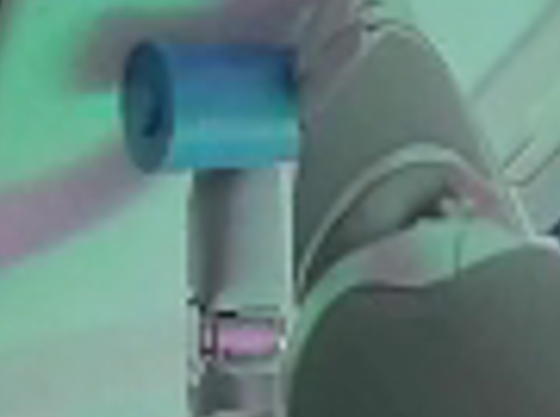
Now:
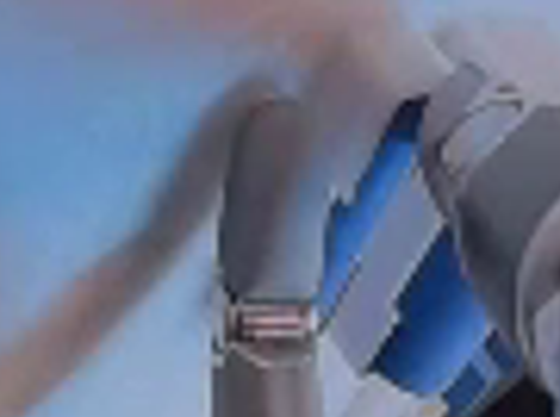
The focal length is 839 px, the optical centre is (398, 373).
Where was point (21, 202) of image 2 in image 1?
out of view
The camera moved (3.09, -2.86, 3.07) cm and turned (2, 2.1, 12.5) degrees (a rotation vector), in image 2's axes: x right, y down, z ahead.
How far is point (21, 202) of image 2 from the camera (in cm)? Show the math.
In image 1: out of view, so can't triangulate
Estimated depth ≈ 9.5 cm
